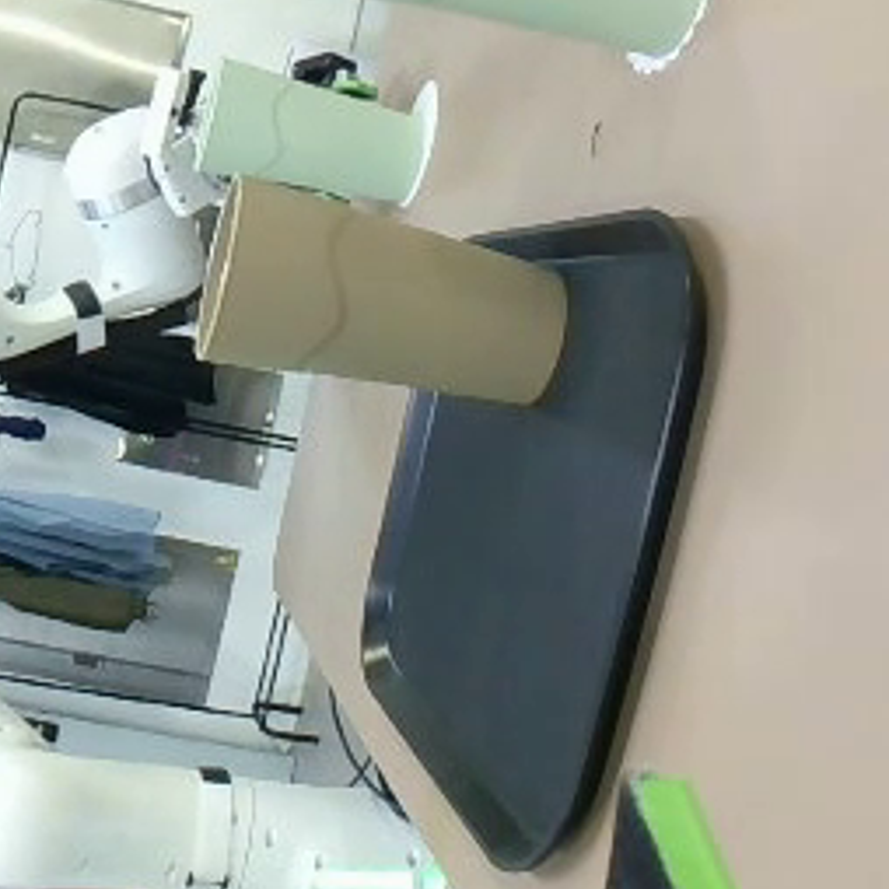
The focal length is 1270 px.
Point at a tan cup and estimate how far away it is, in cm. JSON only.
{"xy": [320, 285], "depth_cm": 53.1}
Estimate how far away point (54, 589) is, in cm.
410.9
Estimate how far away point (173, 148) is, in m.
1.028
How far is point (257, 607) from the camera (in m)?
4.406
